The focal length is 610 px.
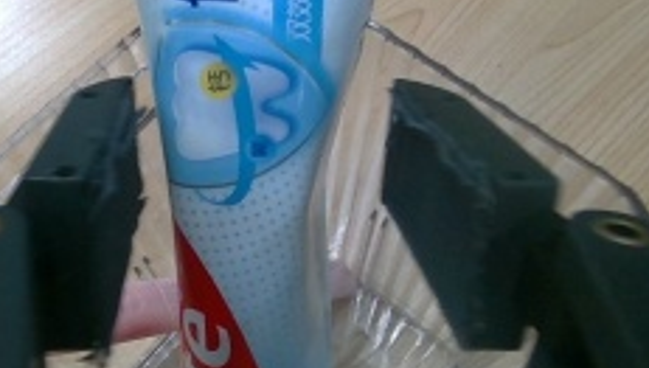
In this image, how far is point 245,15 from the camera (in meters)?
0.085

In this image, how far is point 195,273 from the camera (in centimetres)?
10.1

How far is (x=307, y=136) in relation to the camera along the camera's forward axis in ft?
0.317

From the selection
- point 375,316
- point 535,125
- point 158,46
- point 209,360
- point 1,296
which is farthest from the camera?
point 535,125

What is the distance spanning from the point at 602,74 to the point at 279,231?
0.648ft

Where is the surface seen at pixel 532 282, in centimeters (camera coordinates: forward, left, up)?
(8.4, -2.6, -1.2)

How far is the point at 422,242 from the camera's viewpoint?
0.098m

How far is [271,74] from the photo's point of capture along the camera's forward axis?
0.307 feet

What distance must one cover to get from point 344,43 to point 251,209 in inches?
1.19

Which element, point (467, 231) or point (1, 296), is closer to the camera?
point (1, 296)

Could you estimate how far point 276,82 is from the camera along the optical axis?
0.308 feet

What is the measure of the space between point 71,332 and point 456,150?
0.190 feet

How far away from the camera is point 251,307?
102 millimetres

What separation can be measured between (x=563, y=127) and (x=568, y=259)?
17.7cm

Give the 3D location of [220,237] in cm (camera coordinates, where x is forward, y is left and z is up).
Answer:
(9.8, 1.7, -0.9)

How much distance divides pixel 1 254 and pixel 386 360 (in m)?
0.150

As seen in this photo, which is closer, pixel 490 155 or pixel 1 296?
pixel 1 296

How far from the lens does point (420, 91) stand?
10.3 cm

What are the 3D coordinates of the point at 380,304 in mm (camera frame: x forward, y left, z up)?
(204, -17, -38)

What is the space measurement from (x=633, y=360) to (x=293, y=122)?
5.4 centimetres

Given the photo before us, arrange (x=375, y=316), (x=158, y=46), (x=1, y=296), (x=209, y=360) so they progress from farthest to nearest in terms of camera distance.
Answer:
(x=375, y=316) → (x=209, y=360) → (x=158, y=46) → (x=1, y=296)

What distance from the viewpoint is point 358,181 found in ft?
0.528
